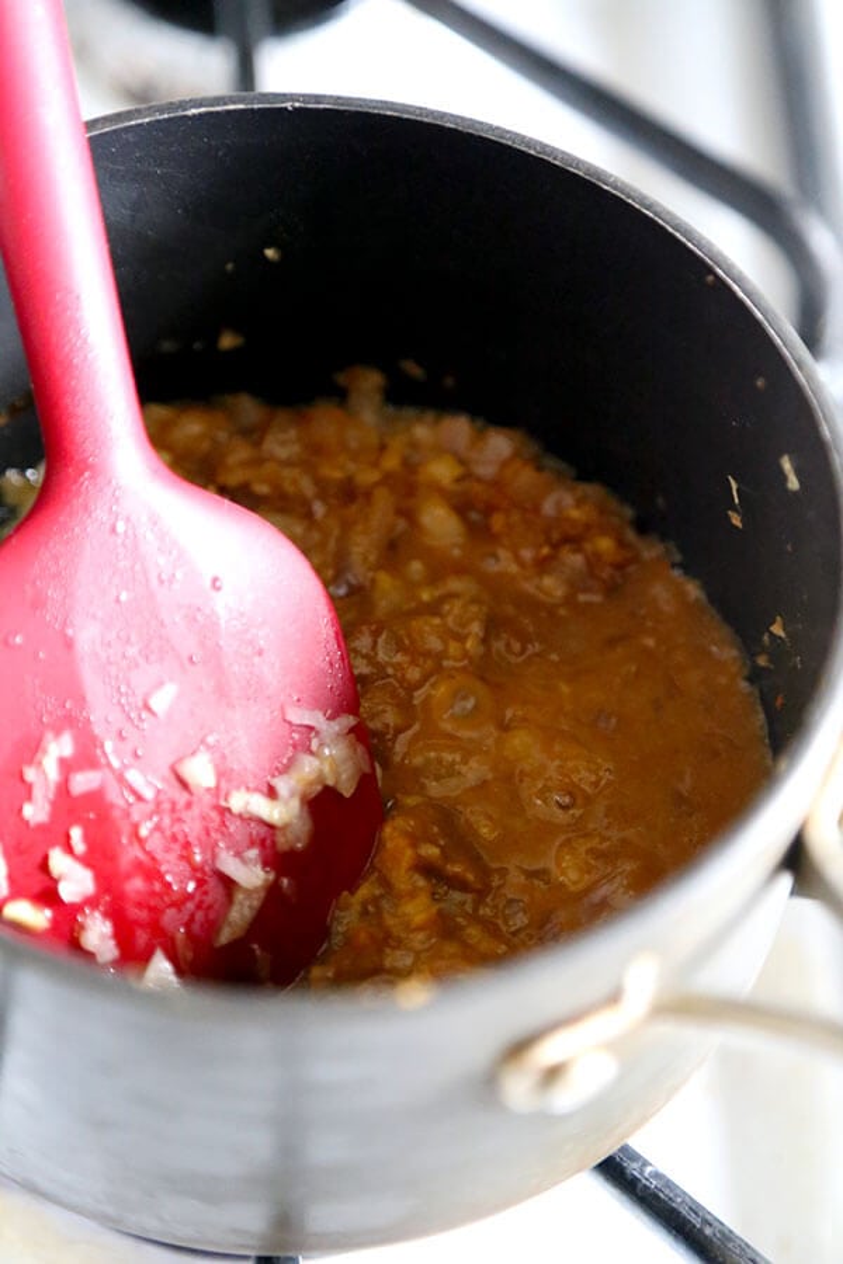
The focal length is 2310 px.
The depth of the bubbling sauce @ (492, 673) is 44.3 centimeters.
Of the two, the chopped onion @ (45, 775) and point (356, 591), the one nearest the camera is the chopped onion @ (45, 775).
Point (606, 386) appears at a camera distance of 44.9 centimeters.
